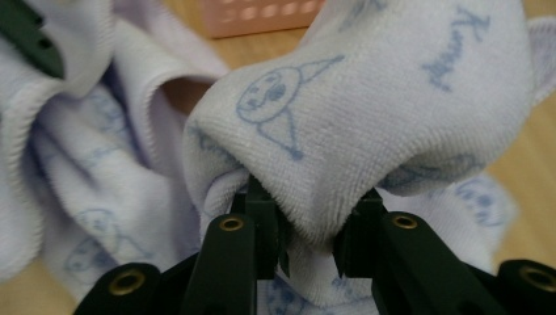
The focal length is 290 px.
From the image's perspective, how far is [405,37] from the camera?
6.6 centimetres

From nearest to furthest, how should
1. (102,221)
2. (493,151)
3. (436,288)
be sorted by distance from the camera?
(436,288)
(493,151)
(102,221)

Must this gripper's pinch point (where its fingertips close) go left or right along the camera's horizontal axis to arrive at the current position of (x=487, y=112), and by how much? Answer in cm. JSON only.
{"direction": "right", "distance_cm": 4.0}

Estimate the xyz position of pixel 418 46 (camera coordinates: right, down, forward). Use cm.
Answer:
(3.3, -2.6, 6.6)

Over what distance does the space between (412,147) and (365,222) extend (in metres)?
0.022

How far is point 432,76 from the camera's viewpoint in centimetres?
6.6

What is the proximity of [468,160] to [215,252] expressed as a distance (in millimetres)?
65

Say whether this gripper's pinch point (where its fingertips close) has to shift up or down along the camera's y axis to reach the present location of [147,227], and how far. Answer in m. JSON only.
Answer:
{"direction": "down", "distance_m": 0.025}

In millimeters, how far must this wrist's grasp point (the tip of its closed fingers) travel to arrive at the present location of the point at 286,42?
149

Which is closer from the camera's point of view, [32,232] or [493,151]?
[493,151]

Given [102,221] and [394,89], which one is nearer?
[394,89]

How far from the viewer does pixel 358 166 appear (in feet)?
0.235

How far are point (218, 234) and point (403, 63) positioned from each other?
0.193ft

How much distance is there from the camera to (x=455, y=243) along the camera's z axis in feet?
0.505

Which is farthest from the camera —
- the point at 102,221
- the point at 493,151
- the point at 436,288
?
the point at 102,221

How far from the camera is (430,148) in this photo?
6.9cm

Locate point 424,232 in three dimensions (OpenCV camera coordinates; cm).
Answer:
(3.4, 1.8, 6.7)

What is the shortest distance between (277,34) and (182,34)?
72 millimetres

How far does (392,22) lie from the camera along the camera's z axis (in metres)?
0.067

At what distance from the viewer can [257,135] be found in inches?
3.00

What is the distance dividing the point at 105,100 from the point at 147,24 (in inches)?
2.98

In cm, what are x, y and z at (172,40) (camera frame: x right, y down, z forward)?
(-7.6, -8.5, 20.6)

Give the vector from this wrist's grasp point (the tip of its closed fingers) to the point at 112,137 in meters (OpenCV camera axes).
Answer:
(-0.102, -0.018, 0.048)

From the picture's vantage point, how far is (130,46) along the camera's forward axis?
0.167m

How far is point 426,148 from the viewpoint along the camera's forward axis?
0.226 ft

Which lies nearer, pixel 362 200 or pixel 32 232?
pixel 362 200
